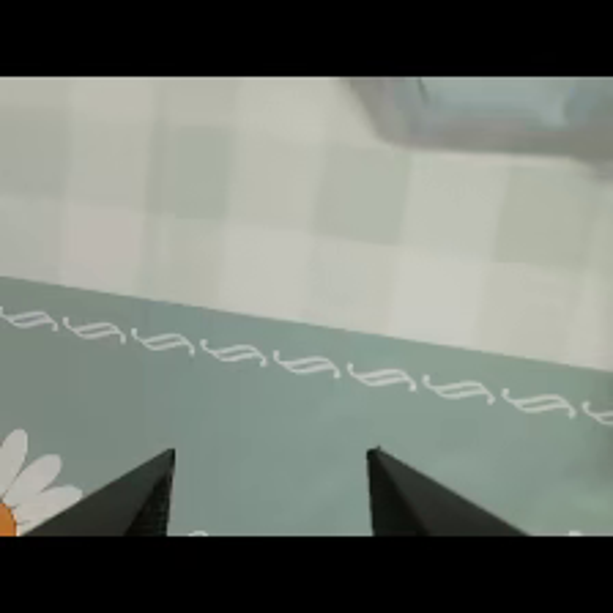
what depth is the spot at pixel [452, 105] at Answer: Roughly 0.267m from the viewpoint.
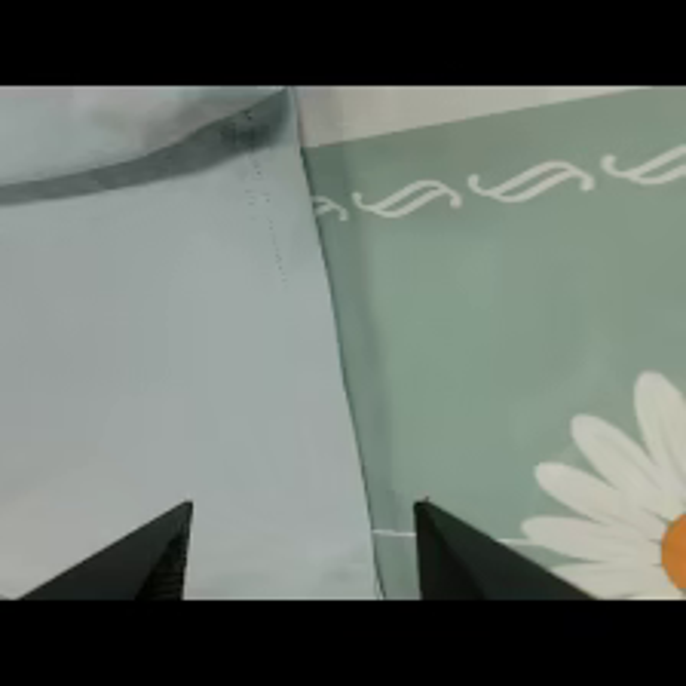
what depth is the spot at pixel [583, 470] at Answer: Roughly 0.220m from the viewpoint.
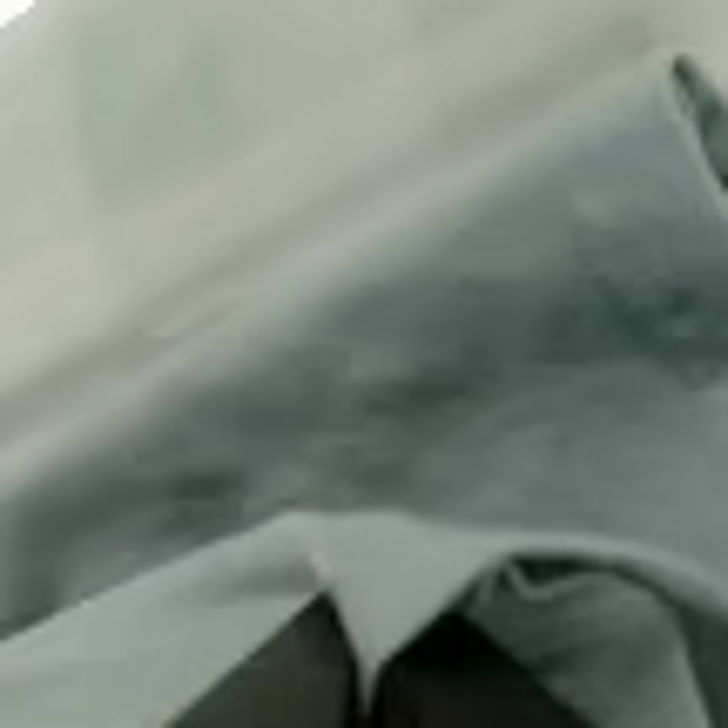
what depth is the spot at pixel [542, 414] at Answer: Roughly 0.229m from the viewpoint.
